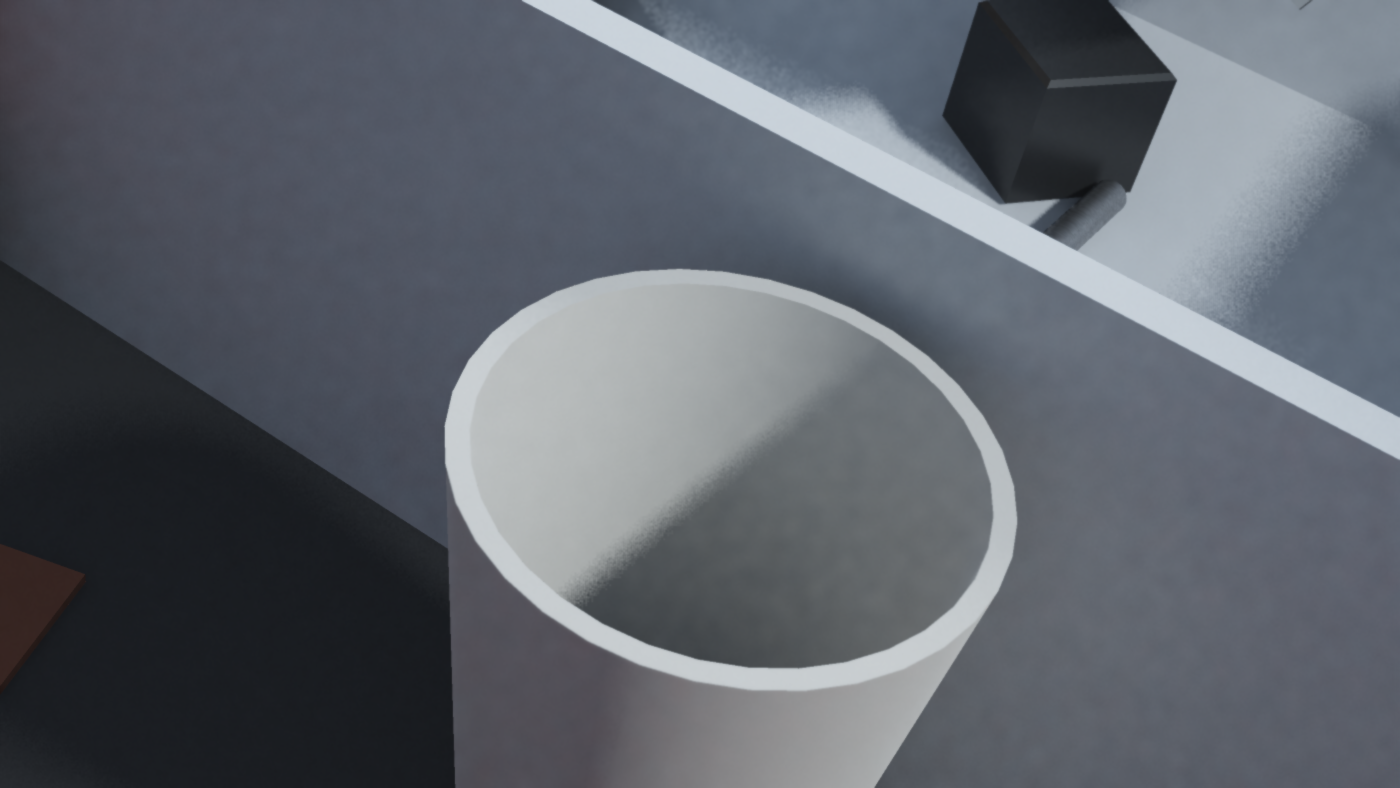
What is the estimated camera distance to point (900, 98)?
481 millimetres

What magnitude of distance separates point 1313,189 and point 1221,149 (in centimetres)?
2.6

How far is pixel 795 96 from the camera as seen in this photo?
0.473m

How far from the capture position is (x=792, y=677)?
8.00 inches

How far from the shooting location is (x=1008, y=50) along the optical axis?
443 millimetres

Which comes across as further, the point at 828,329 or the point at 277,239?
the point at 277,239

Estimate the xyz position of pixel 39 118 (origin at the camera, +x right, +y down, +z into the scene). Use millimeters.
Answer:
(-125, -52, 347)

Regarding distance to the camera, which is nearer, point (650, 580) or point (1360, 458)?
point (1360, 458)

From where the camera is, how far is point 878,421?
253 mm

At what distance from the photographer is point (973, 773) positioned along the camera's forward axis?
0.297m

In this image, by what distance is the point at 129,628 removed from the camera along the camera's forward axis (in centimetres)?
32.0

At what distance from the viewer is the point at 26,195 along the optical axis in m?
0.363

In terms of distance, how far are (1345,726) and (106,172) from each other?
0.236m

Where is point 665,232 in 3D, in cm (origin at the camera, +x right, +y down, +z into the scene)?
(-0.5, -2.4, 27.3)

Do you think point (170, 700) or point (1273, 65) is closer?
point (170, 700)

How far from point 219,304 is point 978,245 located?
16.4cm

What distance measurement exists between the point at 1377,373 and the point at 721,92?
0.237 meters
